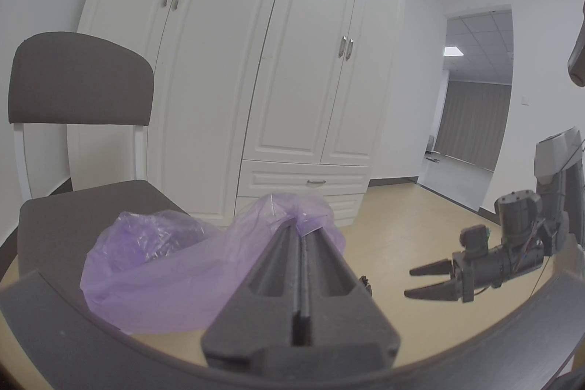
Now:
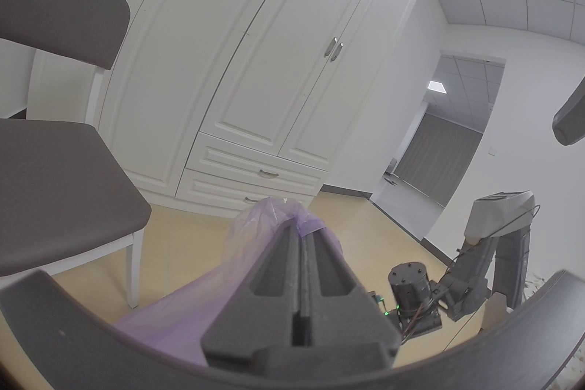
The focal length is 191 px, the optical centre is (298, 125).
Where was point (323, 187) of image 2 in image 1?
[371, 182]
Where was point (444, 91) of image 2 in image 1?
[461, 53]
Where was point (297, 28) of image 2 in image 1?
[306, 39]
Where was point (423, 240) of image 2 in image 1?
[480, 210]
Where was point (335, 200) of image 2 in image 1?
[385, 192]
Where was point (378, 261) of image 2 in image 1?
[441, 240]
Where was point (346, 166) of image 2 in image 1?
[386, 155]
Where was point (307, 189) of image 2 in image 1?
[356, 188]
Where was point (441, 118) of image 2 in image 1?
[466, 81]
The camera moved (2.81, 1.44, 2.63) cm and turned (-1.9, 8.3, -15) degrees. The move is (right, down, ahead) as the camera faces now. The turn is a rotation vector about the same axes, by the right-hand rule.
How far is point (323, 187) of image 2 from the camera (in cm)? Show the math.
Match in image 1: (371, 182)
Lens distortion: small
With the camera's turn undone = (371, 182) rotated by (1.9, -8.3, 15) degrees = (325, 186)
Parallax in x = 325 − 323 = 2 px, too small to triangulate
Depth ≈ 203.7 cm
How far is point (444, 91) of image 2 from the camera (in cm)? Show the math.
Match in image 1: (461, 53)
Lens distortion: too large to triangulate
Depth ≈ 429.1 cm
